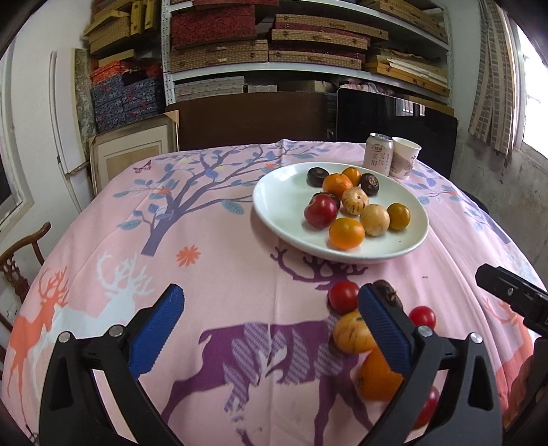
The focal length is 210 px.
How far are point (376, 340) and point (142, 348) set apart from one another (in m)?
0.103

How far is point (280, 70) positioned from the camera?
998 mm

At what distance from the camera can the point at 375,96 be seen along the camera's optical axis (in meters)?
0.926

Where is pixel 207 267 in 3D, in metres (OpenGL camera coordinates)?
(-0.075, -0.049, -0.228)

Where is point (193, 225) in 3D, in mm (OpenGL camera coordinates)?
(-113, -3, -288)

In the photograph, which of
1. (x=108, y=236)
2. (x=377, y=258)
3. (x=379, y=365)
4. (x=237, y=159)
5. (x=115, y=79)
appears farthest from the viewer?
(x=115, y=79)

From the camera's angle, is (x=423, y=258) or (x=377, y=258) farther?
(x=423, y=258)

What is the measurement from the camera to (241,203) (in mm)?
334

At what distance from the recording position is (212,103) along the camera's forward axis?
3.268ft

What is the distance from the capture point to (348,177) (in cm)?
34.8

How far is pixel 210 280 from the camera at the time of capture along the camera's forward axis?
0.213m

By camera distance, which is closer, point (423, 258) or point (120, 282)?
point (120, 282)

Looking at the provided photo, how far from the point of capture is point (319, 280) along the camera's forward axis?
0.699 feet

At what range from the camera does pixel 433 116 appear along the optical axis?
0.953 metres

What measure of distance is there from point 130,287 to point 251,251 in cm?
15.3

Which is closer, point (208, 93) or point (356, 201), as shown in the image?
point (356, 201)

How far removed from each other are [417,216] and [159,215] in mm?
402

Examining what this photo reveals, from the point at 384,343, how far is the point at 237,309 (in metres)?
0.143

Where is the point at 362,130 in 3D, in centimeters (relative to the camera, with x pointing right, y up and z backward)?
(49.1, 51.4, -103.7)

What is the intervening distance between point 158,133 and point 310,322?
3.916 feet

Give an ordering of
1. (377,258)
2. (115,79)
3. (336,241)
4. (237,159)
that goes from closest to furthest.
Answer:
(377,258) < (336,241) < (237,159) < (115,79)

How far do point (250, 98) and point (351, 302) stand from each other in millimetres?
1132

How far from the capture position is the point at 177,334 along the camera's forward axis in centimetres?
16.0
